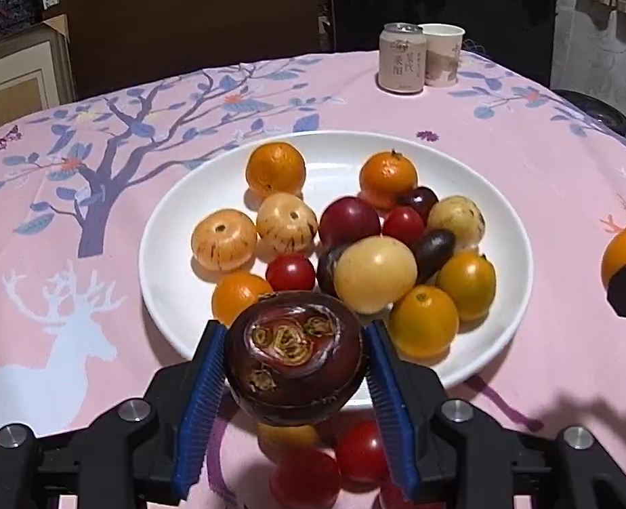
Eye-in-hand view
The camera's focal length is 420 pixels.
The range from the camera to the spot at 163,151 is 417 millimeters.
The spot at 502,6 is at a depth of 1271 millimeters.
The z-distance from the camera to the spot at 165,495 is 65 millimeters.
From the viewpoint, the spot at 55,93 is farther than the spot at 498,238 by approximately 783 millimeters.
Along the camera's viewing axis, the spot at 194,5 is 1107 millimeters out.
